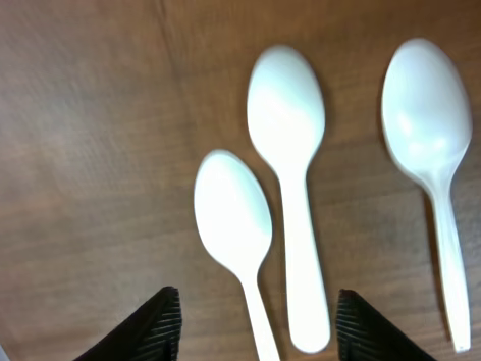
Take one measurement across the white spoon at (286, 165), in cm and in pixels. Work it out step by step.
Real size: about 15.3 cm
Endpoints: (284, 47), (291, 339)
Size in pixels = sqrt((291 - 284)^2 + (339 - 47)^2) = 292 px
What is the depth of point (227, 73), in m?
0.15
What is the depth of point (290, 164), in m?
0.15
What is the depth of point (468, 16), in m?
0.14
